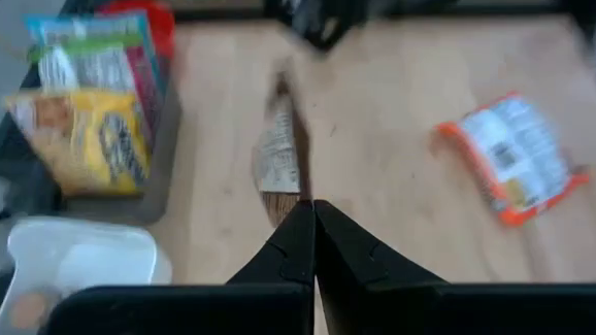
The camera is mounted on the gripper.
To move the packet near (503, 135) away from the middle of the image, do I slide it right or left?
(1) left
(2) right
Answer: (2)
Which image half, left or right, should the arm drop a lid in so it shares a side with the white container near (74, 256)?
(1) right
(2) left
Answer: (2)
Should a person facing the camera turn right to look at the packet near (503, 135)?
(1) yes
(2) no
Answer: (2)
